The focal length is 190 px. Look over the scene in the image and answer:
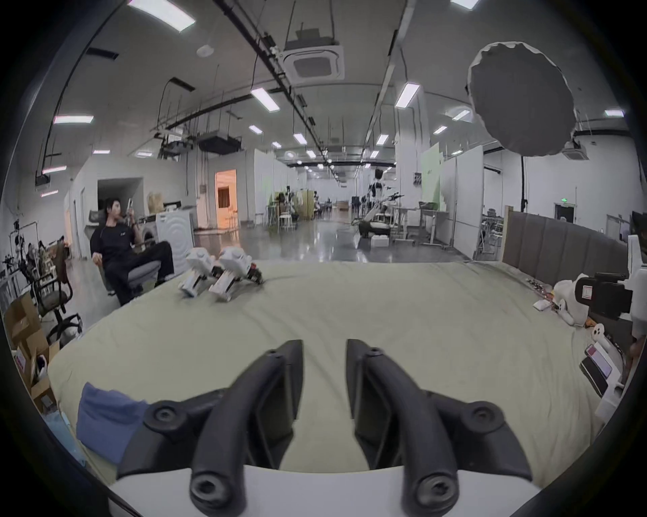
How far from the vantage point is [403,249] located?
3.276 metres

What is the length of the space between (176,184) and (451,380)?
8150 mm

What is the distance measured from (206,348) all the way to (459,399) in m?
0.547

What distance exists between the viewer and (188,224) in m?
2.134

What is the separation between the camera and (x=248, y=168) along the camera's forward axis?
20.041 feet

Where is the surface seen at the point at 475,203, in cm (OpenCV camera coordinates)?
(225.6, -82.1, 218.3)

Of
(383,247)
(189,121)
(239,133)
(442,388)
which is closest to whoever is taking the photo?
(442,388)

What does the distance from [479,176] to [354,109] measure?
564.9 cm

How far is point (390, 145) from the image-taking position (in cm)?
619.9

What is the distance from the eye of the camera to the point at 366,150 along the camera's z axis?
22.087 ft

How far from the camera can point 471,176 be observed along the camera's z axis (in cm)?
220.2

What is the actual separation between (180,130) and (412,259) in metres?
7.998

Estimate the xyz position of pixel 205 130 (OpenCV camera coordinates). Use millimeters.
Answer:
(-4368, -4715, 5079)

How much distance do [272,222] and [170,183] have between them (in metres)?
4.226

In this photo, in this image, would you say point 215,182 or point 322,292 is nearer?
point 322,292

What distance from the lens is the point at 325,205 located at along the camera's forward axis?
22.656ft

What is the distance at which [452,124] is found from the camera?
15.830ft

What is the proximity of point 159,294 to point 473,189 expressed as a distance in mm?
3571

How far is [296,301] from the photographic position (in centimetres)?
61.8

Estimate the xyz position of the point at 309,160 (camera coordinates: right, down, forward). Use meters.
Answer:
(-0.575, -3.915, 6.964)

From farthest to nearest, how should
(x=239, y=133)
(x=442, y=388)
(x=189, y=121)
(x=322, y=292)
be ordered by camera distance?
1. (x=239, y=133)
2. (x=189, y=121)
3. (x=322, y=292)
4. (x=442, y=388)

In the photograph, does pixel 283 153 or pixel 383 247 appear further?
pixel 283 153

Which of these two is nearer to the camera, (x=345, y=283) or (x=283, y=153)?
(x=345, y=283)
